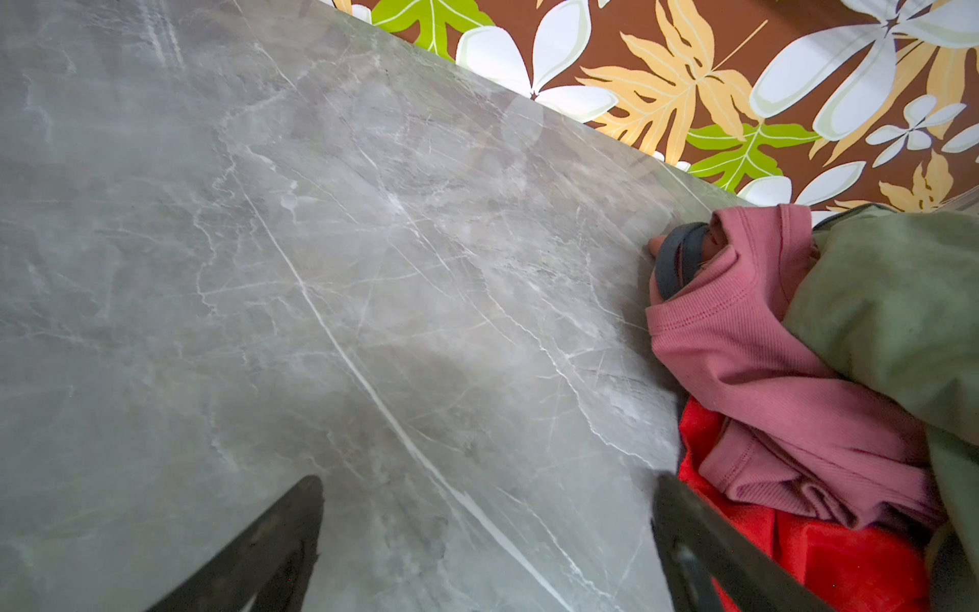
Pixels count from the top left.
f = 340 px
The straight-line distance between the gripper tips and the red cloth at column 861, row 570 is 0.263 m.
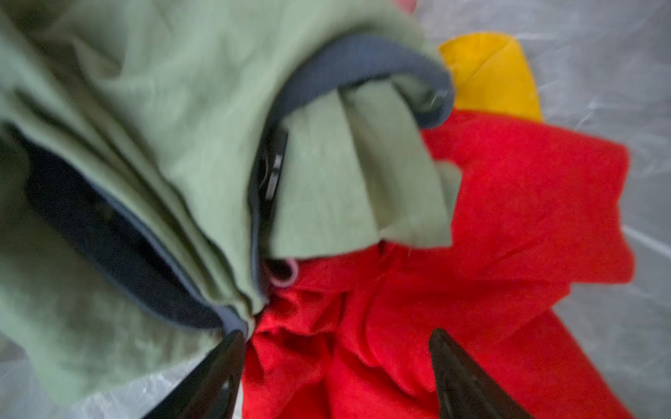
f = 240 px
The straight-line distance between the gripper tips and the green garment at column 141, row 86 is 0.121 m.
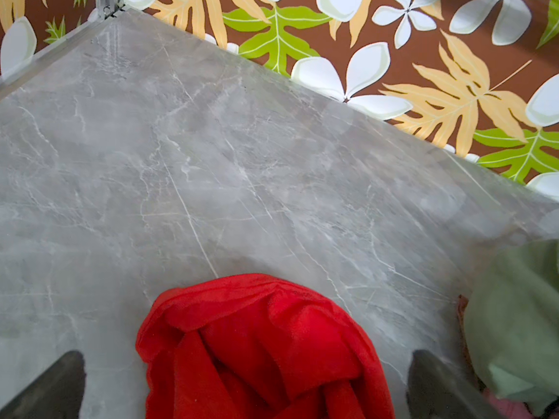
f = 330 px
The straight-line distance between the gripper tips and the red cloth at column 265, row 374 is 0.155 m.
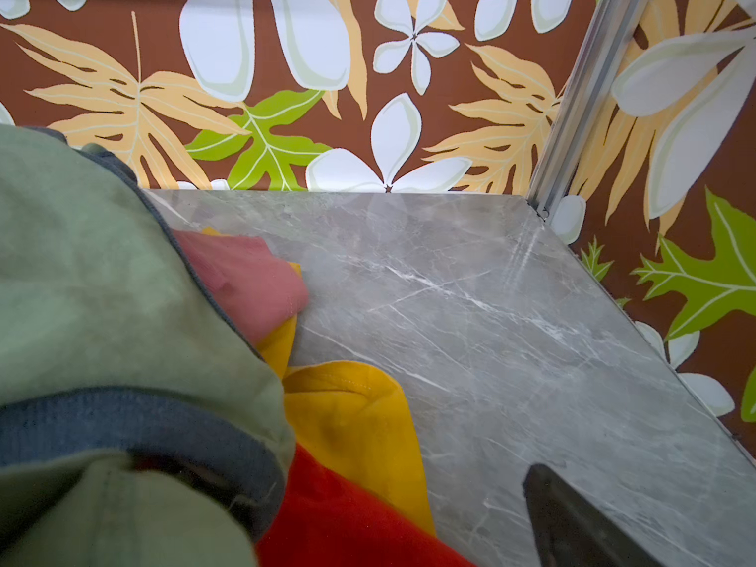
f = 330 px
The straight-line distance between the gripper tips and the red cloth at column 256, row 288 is 0.145 m.
